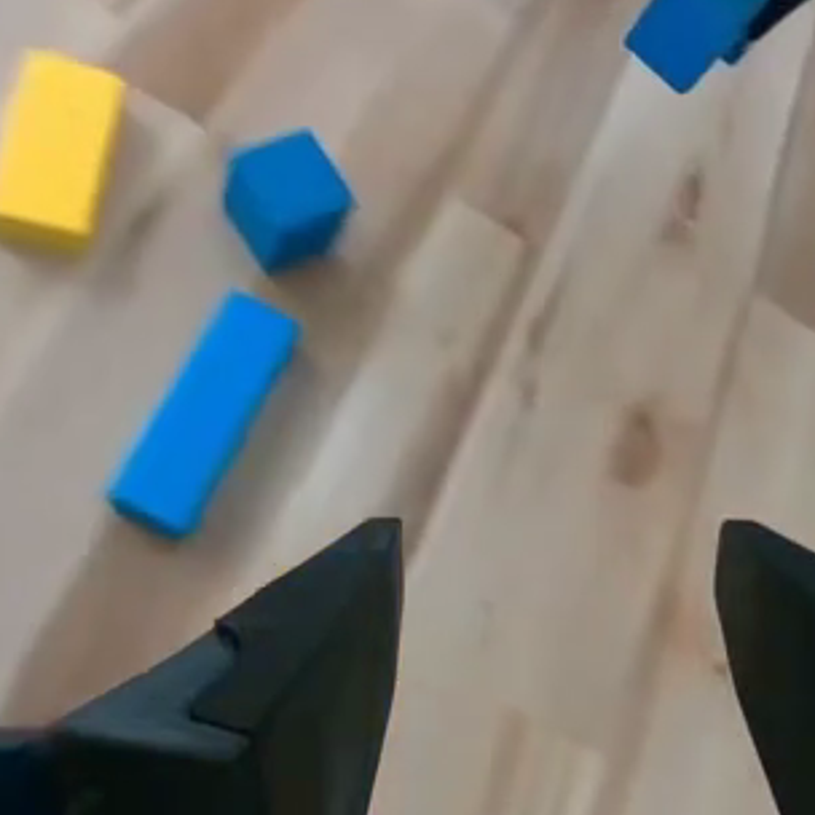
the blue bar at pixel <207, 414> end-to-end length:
0.08 m
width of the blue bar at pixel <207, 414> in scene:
0.03 m
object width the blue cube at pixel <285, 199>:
0.04 m
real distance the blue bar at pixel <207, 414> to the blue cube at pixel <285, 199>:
0.07 m
